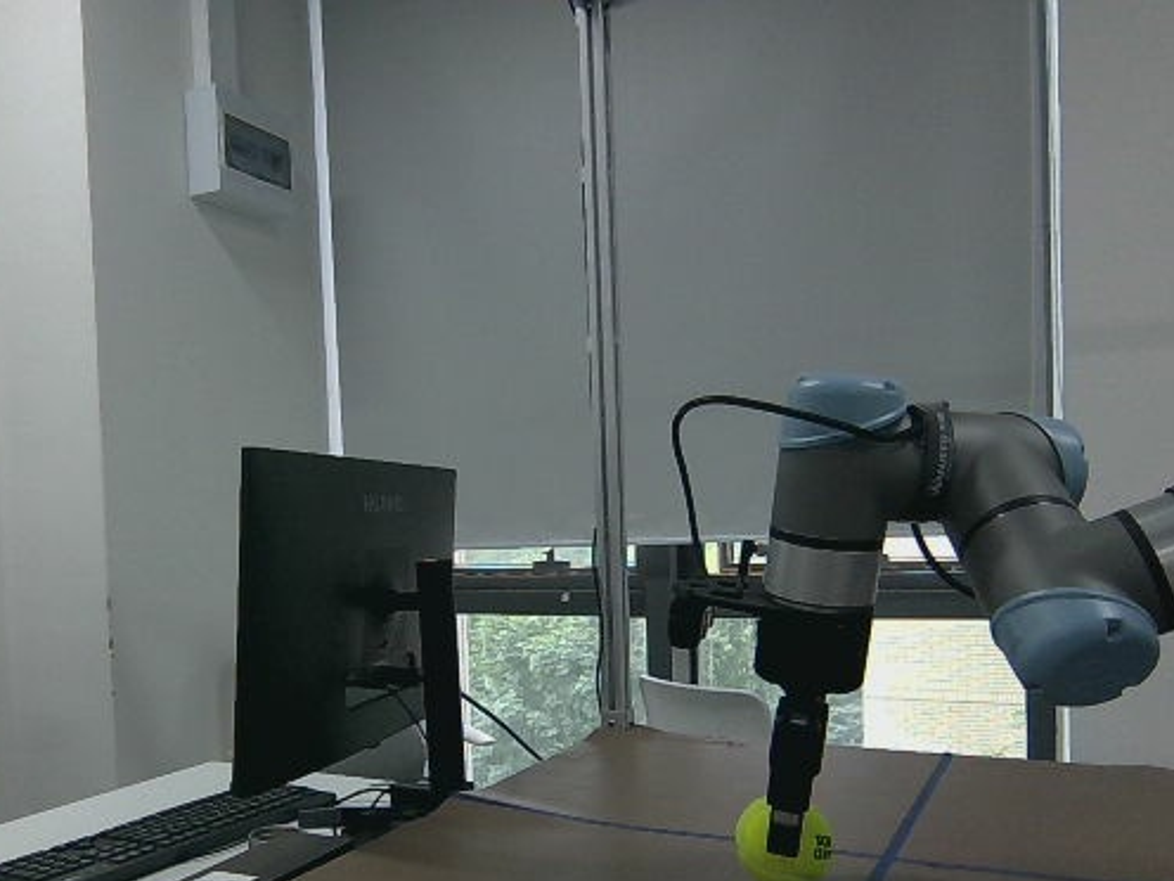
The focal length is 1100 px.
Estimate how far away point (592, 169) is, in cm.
135.0
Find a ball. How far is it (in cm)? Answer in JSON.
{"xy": [782, 875], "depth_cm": 77.7}
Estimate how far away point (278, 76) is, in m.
2.791
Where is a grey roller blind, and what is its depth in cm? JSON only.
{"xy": [824, 190], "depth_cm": 239.0}
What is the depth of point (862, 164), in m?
2.352
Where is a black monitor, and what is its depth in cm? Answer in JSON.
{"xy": [346, 538], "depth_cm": 114.1}
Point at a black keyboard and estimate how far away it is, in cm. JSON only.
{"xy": [62, 875], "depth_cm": 115.2}
